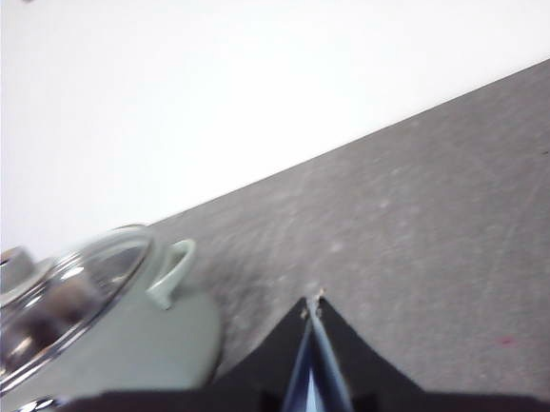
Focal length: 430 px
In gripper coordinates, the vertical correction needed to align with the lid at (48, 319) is 19.4cm down.
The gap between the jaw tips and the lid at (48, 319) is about 45.0cm.
